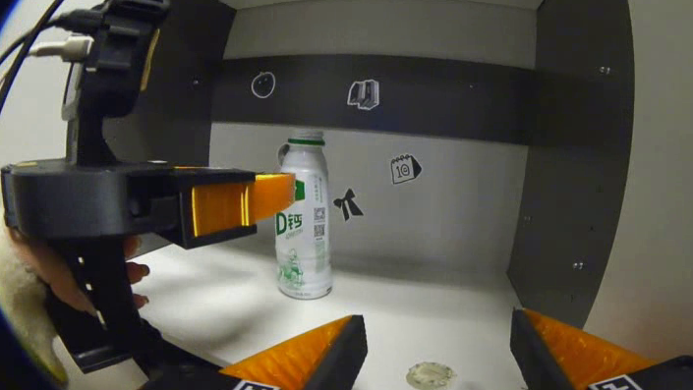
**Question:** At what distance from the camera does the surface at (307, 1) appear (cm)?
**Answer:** 39.5 cm.

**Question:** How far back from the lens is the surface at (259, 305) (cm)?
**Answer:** 31.4 cm.

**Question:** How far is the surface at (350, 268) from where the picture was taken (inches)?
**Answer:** 16.7 in.

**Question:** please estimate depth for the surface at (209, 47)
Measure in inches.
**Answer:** 16.6 in.

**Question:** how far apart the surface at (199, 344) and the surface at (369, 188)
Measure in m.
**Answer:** 0.297 m.

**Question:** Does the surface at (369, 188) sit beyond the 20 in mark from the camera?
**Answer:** No.

